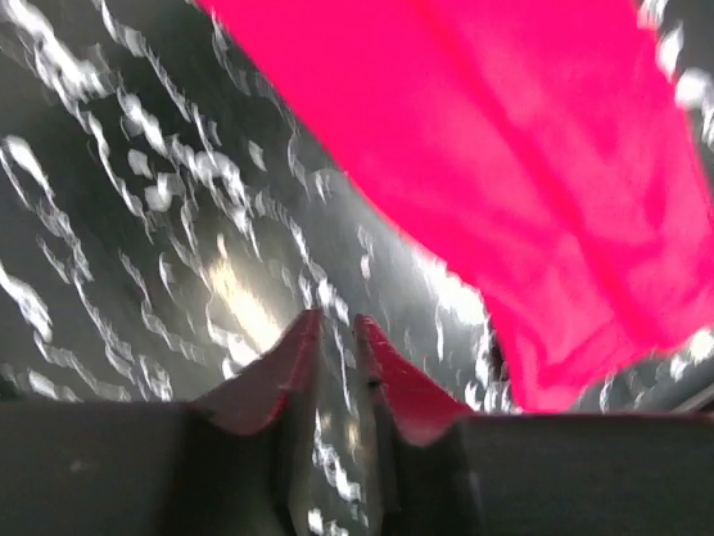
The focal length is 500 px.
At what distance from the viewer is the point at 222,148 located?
11.63 inches

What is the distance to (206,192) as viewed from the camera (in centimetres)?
29.9

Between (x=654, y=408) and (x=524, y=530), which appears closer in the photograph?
(x=524, y=530)

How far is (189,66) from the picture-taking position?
28.4cm

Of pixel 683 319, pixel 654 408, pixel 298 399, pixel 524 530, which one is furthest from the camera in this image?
pixel 654 408

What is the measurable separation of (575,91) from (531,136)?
3.9 centimetres

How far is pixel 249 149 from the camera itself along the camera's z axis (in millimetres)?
297

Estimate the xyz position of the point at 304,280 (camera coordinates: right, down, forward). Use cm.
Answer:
(-3.3, 0.8, 31.7)

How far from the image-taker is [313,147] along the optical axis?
0.301 metres

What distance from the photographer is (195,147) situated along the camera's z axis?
293mm

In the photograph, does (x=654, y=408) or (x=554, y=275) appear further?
(x=654, y=408)

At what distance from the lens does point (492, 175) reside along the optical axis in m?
0.308

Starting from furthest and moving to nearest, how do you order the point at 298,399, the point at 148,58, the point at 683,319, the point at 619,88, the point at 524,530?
the point at 683,319
the point at 619,88
the point at 148,58
the point at 298,399
the point at 524,530

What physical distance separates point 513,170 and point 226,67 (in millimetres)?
182

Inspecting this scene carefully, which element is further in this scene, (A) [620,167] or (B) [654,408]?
(B) [654,408]

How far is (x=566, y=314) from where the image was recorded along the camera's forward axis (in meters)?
0.323

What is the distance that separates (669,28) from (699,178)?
95 millimetres

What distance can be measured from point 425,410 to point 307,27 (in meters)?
0.263

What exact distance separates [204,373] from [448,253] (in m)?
0.174

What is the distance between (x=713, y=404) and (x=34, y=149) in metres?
0.485

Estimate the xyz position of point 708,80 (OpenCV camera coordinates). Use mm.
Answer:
(225, -120, 322)

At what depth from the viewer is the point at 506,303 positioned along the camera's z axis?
1.047 ft

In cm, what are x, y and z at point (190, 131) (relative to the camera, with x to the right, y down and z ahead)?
(-9.8, -8.1, 29.1)
